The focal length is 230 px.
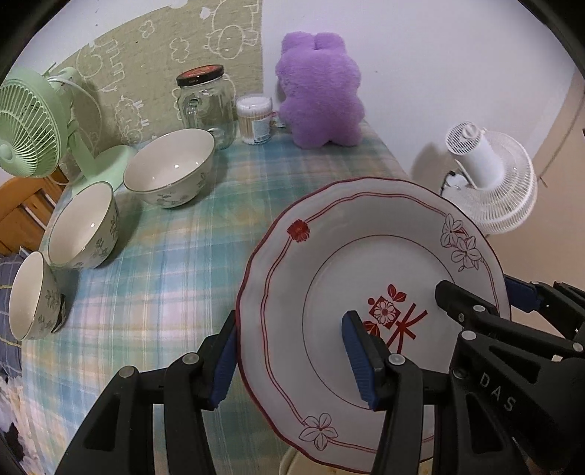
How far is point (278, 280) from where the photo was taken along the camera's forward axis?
0.12 metres

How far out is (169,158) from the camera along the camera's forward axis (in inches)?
10.77

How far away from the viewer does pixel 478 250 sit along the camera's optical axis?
0.392 feet

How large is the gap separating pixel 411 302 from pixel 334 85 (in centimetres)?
31.3

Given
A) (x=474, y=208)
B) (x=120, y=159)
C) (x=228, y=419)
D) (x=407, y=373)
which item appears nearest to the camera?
(x=407, y=373)

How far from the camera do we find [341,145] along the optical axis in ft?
1.18

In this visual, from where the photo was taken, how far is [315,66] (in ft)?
0.90

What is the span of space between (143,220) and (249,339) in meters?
0.26

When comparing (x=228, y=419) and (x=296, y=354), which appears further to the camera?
(x=228, y=419)

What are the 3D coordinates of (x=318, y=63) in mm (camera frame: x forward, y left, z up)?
(272, -38, 268)

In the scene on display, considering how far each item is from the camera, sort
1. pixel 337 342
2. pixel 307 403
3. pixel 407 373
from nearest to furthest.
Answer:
pixel 407 373 < pixel 307 403 < pixel 337 342

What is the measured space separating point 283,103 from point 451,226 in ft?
1.00

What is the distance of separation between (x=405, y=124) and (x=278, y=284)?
554mm

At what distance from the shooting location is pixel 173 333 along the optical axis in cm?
19.0

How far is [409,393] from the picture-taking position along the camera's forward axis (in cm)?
5.3

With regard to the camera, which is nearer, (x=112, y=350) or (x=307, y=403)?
(x=307, y=403)

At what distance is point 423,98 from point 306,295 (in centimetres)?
55.4

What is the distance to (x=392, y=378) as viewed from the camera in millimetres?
65

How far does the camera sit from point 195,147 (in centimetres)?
27.1

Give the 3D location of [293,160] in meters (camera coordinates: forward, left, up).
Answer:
(0.333, -0.002, 0.117)

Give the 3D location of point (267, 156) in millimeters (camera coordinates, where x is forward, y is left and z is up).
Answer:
(338, 39, 127)

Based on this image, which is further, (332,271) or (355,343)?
(332,271)

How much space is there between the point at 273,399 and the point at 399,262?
0.11 m
